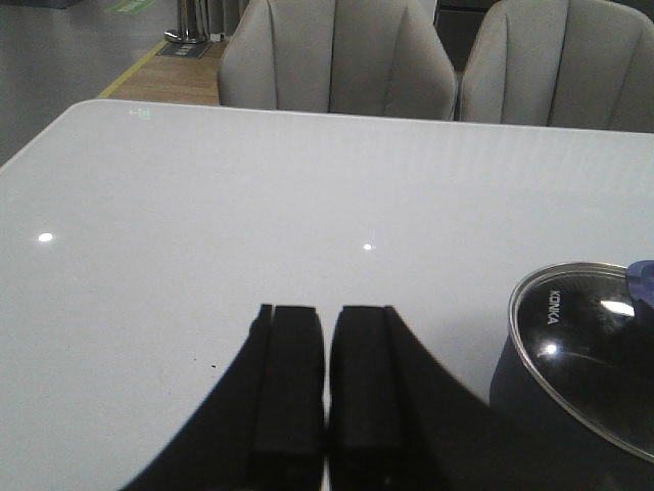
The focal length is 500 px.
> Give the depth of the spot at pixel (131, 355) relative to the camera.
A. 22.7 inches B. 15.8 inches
B. 15.8 inches
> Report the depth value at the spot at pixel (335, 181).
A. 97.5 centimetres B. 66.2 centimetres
B. 66.2 centimetres
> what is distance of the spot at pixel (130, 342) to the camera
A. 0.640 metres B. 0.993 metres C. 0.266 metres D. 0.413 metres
D. 0.413 metres
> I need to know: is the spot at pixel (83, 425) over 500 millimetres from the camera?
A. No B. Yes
A. No
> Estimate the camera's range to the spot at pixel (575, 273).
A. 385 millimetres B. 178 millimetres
A. 385 millimetres
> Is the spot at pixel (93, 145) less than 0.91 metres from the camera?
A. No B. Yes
B. Yes
